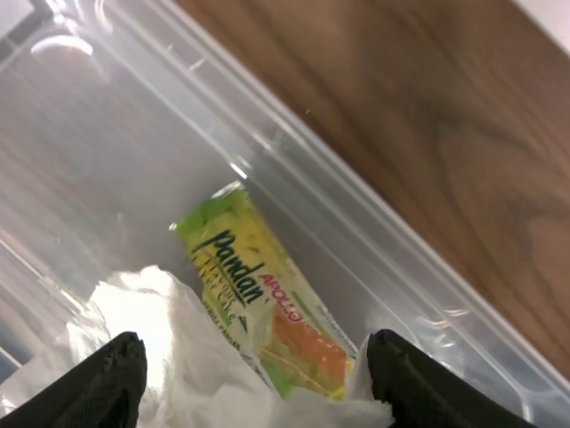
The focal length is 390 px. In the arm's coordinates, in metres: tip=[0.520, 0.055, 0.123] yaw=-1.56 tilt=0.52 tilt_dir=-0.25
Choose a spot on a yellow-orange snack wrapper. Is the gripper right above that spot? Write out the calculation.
Yellow-orange snack wrapper: at (268, 302)
Where the gripper would land: (223, 294)
Error right in the picture ~ 0.021 m
Error up in the picture ~ -0.004 m
Picture right, in the arm's axes = (cos(yaw), sin(yaw)) = (cos(-1.56), sin(-1.56)) = (0.011, -1.000)
Picture up, in the arm's axes = (-sin(yaw), cos(yaw)) = (1.000, 0.011)
Move = error right * picture right + error up * picture up = 0.021 * (0.011, -1.000) + (-0.004) * (1.000, 0.011) = (-0.004, -0.021) m
Goal = tip + move = (0.520, 0.055) + (-0.004, -0.021) = (0.516, 0.034) m
Length of the move = sqrt((-0.004)**2 + (-0.021)**2) = 0.021 m
Lined up (within 0.02 m)? 0.021 >= 0.02, so no
